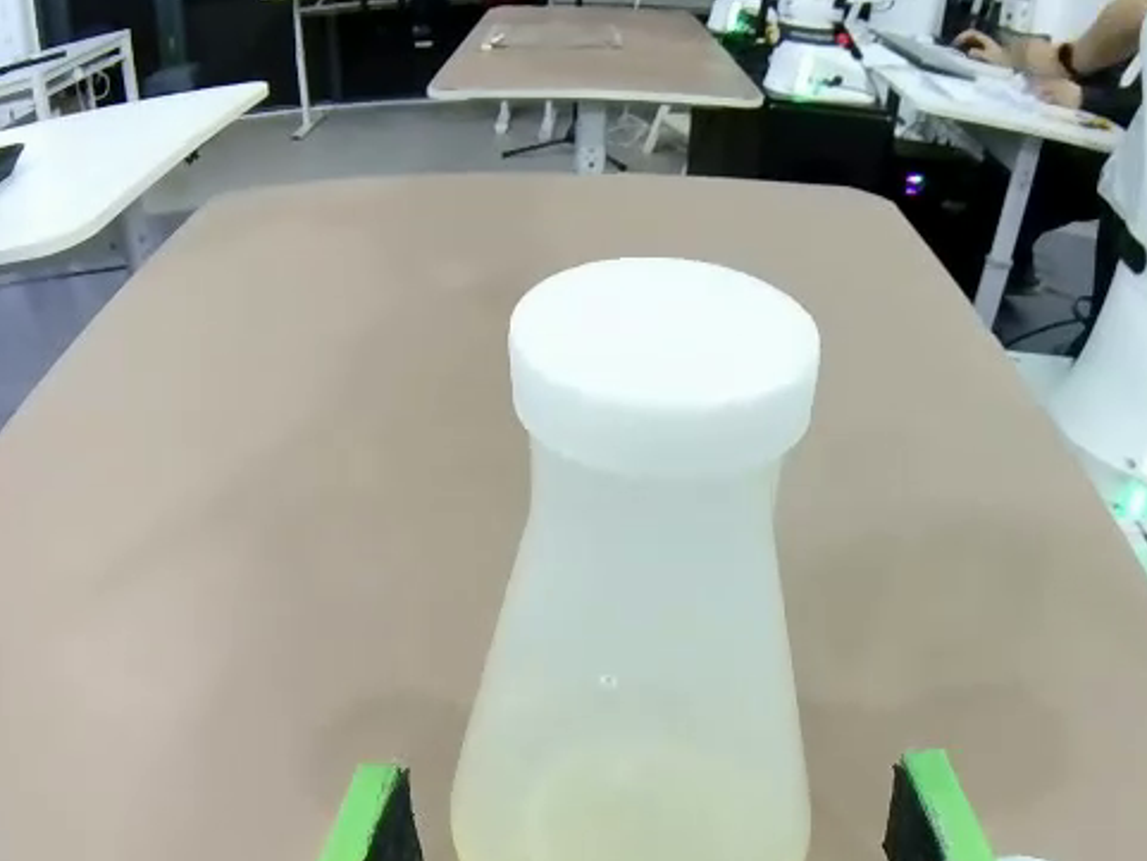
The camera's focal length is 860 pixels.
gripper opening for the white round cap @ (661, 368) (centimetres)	4.8
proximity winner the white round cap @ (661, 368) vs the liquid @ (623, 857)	white round cap
